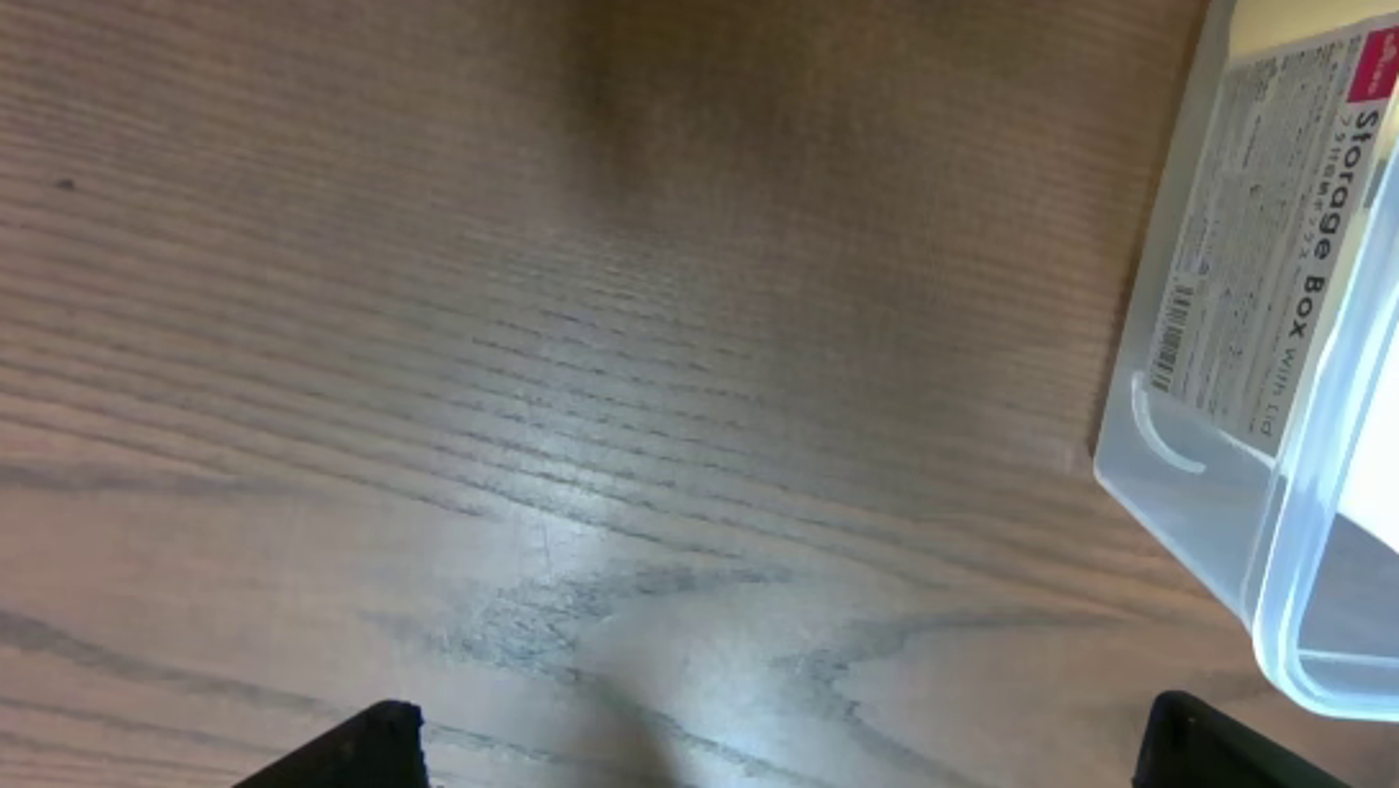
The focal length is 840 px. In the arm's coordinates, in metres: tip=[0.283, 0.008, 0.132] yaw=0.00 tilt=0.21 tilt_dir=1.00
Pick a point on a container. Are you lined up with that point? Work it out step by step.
Container: at (1338, 445)
Spot straight below the gripper: (704, 423)
Gap right in the image ≈ 0.108 m
Gap up in the image ≈ 0.020 m (measured in the arm's xy plane; from this camera angle, the point appears below the landing spot)
Image right, in the arm's axes = (cos(yaw), sin(yaw)) = (cos(0.00), sin(0.00)) = (1.000, 0.000)
Image up, in the arm's axes = (-sin(yaw), cos(yaw)) = (0.000, 1.000)
Move = gap right · image right + gap up · image up = 0.108 · (1.000, 0.000) + 0.020 · (0.000, 1.000) = (0.108, 0.020) m
Goal = tip + move = (0.283, 0.008) + (0.108, 0.020) = (0.391, 0.028) m
Distance to move = √(0.108² + 0.020²) = 0.110 m
Lined up (within 0.02 m)? 0.110 ≥ 0.02, so no
